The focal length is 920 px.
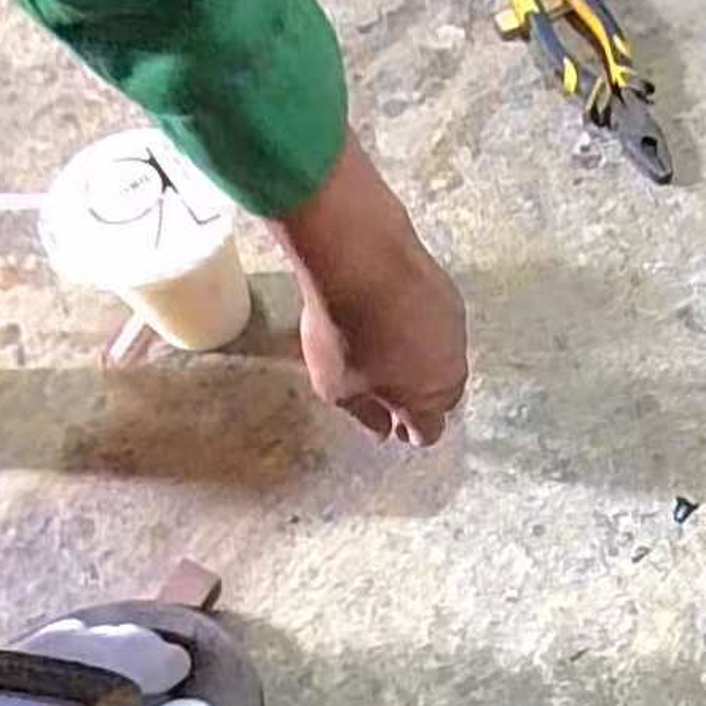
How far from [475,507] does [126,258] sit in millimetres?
216

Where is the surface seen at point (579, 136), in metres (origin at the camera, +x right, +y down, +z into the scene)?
(0.150, -0.142, 0.607)

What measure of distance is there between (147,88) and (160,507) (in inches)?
10.94

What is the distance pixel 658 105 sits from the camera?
606 mm

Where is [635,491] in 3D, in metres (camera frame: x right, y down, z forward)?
(0.156, 0.077, 0.487)

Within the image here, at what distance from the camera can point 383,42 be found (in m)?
0.666

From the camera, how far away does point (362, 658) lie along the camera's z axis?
1.548 ft

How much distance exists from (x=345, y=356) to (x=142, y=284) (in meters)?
0.134

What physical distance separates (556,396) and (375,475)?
0.115 m

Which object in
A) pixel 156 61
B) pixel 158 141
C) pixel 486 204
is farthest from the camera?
pixel 486 204

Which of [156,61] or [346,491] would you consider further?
[346,491]

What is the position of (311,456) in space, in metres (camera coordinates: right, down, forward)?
(-0.021, 0.060, 0.530)

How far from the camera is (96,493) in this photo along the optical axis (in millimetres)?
540

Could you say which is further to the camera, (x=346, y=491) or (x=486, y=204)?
(x=486, y=204)

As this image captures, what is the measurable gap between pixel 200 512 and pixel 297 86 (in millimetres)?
275

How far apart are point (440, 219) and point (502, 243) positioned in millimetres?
43

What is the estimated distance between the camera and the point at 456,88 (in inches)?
25.26

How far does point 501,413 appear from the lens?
0.524m

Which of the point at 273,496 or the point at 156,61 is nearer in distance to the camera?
the point at 156,61

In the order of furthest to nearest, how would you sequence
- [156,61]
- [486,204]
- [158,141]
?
[486,204] > [158,141] > [156,61]

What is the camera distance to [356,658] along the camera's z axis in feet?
1.548

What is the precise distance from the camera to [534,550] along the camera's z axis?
48.3 centimetres

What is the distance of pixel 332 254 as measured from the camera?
36.4 centimetres
